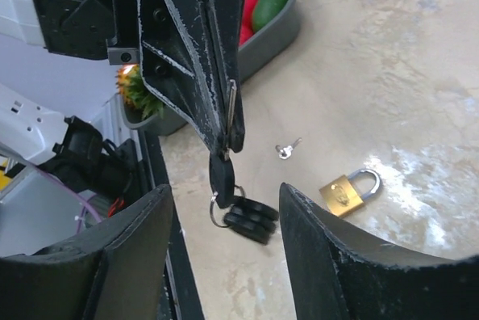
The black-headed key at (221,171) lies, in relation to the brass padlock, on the left side of it in the image.
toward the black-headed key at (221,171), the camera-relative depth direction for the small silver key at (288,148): closer
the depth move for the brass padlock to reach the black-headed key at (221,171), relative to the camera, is closer
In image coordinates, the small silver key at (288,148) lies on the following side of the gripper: right.
